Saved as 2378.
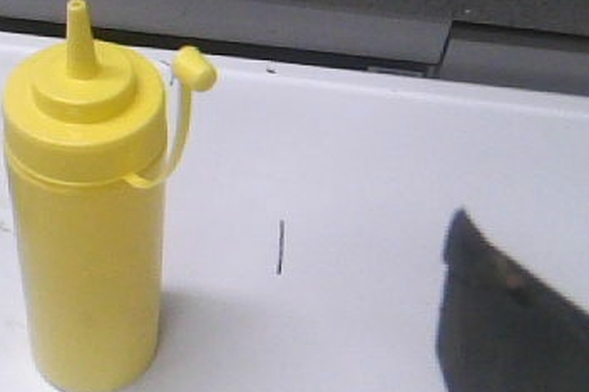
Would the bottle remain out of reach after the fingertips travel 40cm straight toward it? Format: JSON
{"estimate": false}
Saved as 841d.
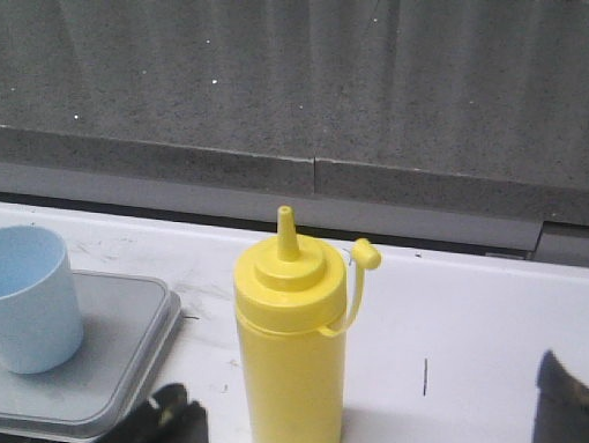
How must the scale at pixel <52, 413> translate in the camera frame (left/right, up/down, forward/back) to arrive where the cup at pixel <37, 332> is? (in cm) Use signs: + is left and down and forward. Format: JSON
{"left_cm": 0.7, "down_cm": -5.4, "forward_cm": -0.5}
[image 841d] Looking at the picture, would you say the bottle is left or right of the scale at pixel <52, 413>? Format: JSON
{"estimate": "right"}
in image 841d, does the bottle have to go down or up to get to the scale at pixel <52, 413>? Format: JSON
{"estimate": "down"}
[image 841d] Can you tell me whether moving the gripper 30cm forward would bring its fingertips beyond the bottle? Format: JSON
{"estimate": true}
